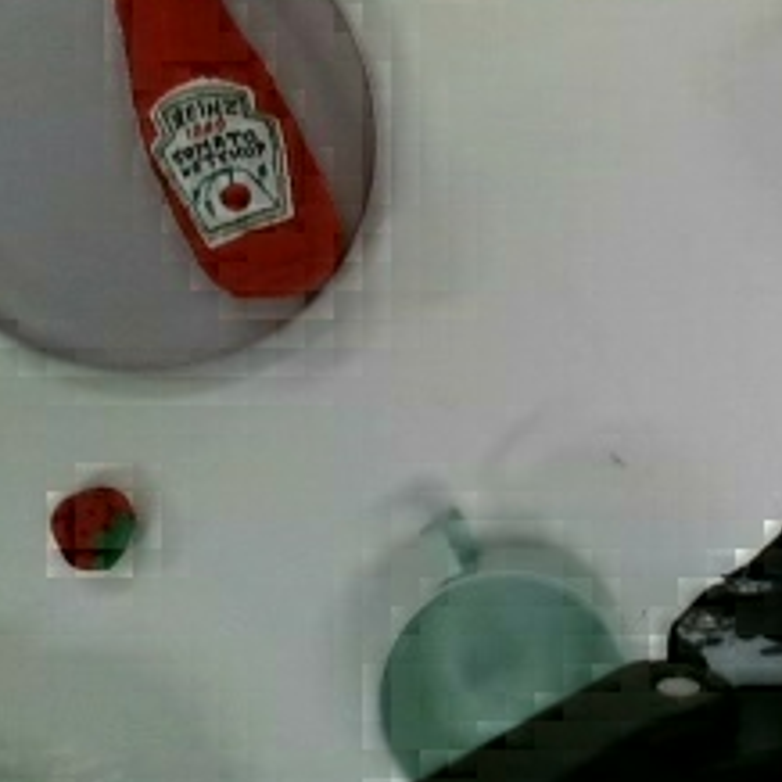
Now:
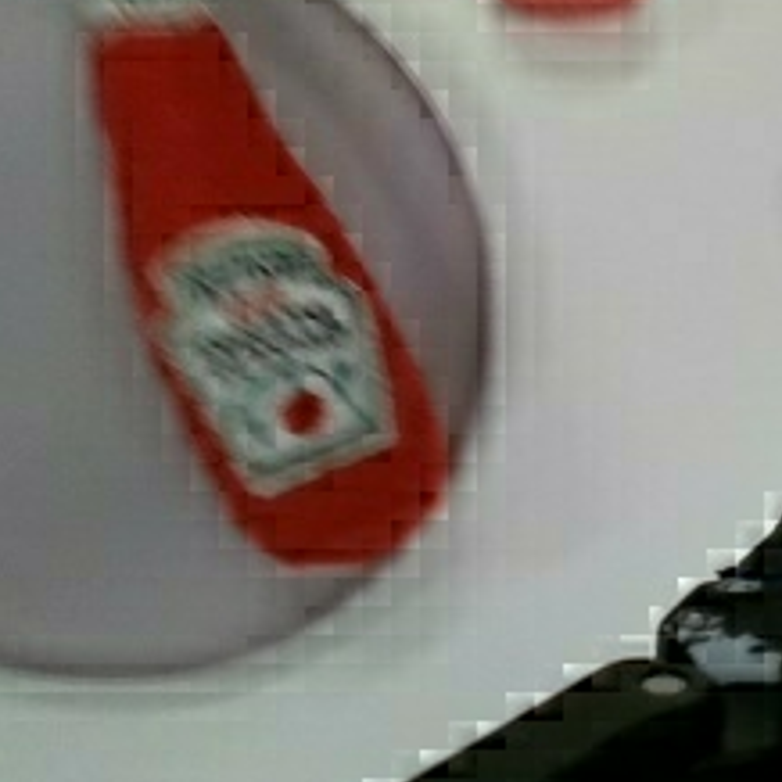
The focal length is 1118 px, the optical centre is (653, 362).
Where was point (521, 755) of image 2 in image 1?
on the gripper
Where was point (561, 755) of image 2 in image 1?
on the gripper
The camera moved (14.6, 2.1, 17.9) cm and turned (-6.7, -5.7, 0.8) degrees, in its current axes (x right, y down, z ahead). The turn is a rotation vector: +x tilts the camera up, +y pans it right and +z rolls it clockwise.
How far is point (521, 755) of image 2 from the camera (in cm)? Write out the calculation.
In image 1: it moves with the camera, so can't triangulate
Depth by eye ≈ 9.6 cm
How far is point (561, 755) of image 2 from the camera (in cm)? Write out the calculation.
In image 1: it moves with the camera, so can't triangulate
Depth by eye ≈ 9.5 cm
